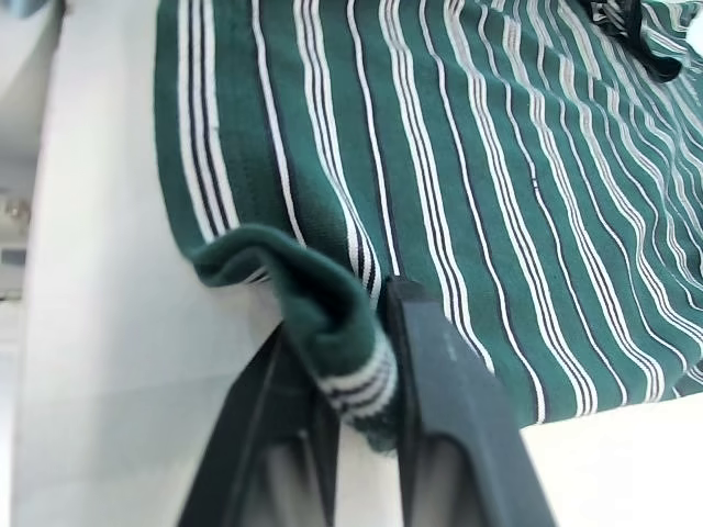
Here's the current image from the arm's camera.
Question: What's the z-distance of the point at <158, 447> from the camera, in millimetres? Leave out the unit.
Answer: 82

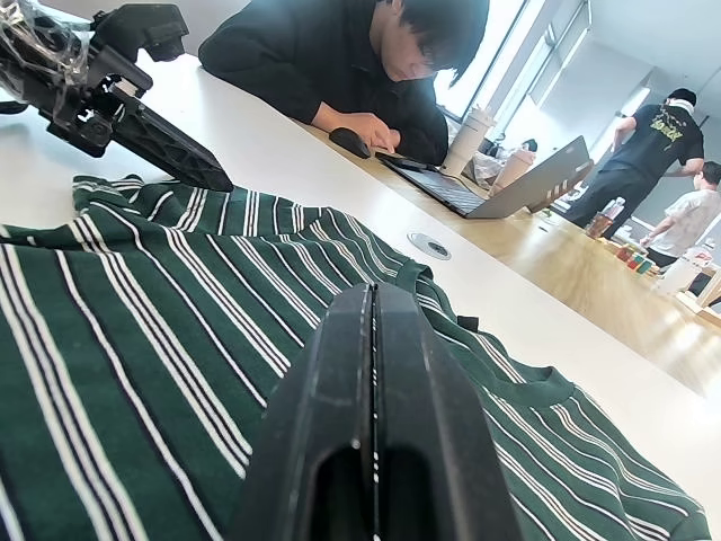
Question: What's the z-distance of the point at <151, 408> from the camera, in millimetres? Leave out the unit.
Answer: 127

